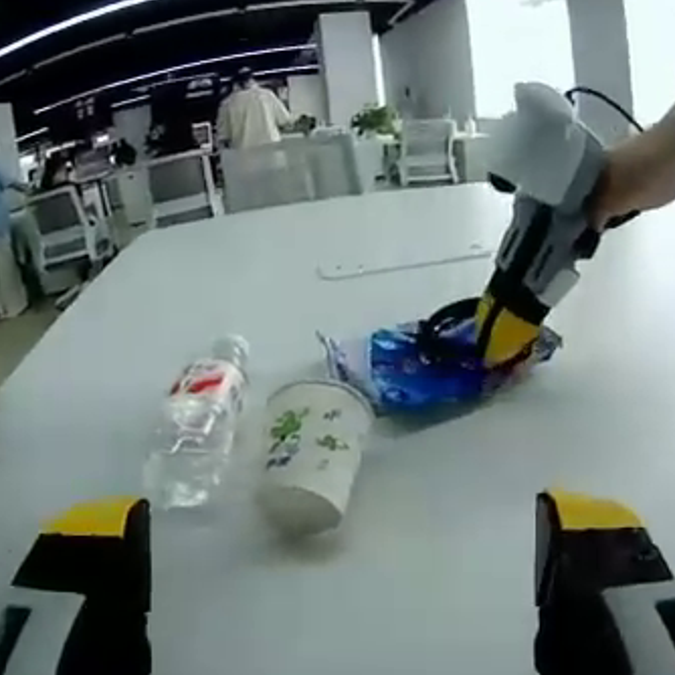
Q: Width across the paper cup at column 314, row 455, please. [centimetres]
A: 5.7 cm
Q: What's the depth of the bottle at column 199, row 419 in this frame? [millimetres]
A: 279 mm
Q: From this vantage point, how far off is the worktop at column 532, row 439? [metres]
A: 0.284 m
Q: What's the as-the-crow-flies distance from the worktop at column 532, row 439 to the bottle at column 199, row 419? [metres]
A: 0.241 m
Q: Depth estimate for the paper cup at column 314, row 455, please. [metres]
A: 0.225 m
